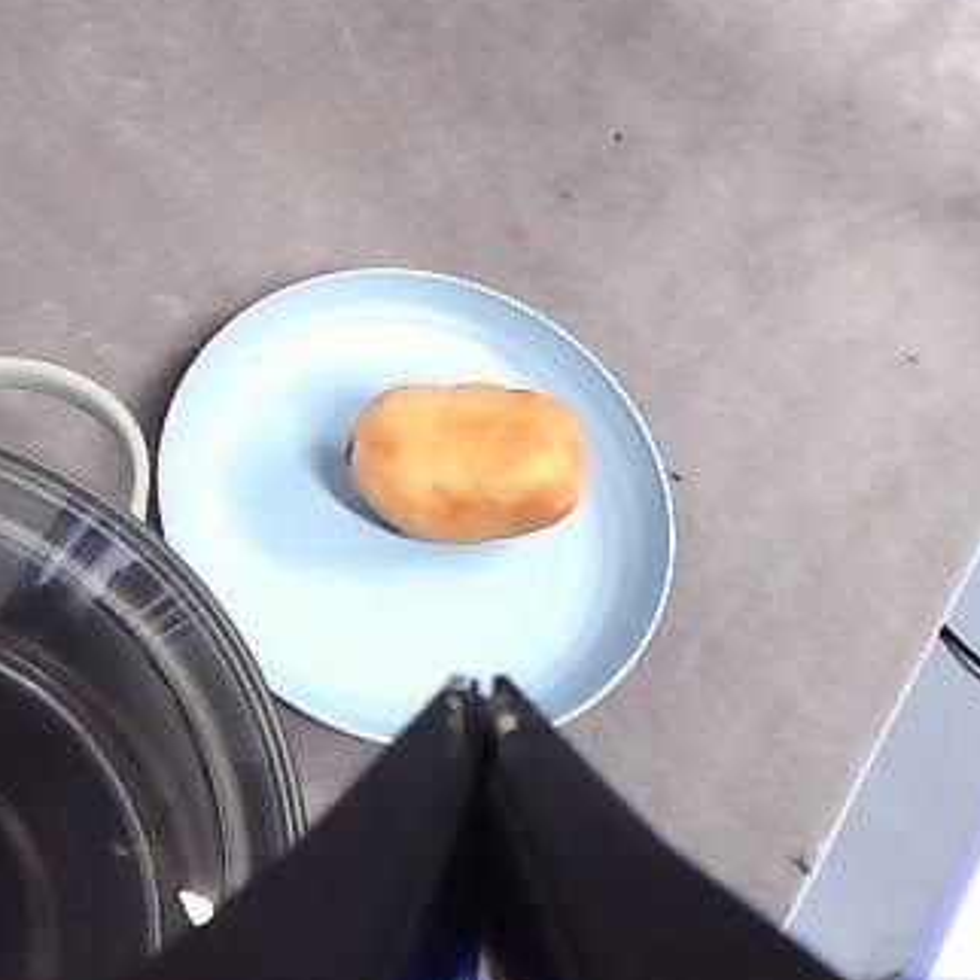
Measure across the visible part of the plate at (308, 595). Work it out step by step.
True span: about 20.6 cm
Edge pixels: (272, 293), (574, 717)
Span in pixels = sqrt((574 - 272)^2 + (717 - 293)^2) = 521 px
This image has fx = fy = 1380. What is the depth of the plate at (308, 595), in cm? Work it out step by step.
Depth = focal length * true span / span in pixels = 1380 * 20.6 / 521 = 54.6 cm
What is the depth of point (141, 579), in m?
0.364
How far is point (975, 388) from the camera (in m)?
0.660
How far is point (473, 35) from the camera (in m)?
0.677
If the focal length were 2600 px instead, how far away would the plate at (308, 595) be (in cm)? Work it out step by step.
Depth = focal length * true span / span in pixels = 2600 * 20.6 / 521 = 102.8 cm
